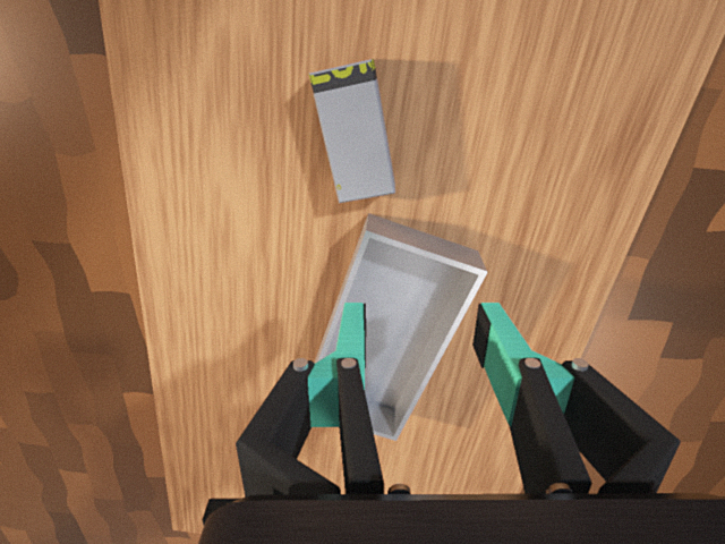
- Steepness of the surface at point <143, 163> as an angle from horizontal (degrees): 0
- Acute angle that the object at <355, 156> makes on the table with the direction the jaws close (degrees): 78
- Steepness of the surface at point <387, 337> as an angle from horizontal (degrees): 0
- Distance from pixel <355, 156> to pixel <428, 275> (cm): 8
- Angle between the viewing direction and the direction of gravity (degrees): 27
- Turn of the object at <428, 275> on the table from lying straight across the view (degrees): 71
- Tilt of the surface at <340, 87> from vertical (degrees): 90
